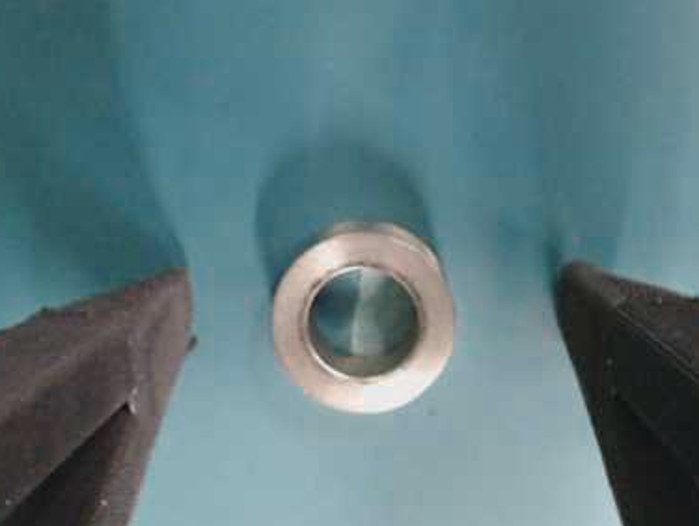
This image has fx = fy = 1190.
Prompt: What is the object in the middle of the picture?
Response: It is a round, ring-shaped part with a hole through its center.

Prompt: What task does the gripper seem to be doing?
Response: Lining up to grasp a part

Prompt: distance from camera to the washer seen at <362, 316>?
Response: ~15.4 cm.

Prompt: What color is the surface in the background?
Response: The surface is teal blue.

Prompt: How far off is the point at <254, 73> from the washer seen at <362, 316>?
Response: ~3.4 cm.

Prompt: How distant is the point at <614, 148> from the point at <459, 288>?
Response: ~2.7 cm.

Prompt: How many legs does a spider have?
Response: A spider has eight legs.

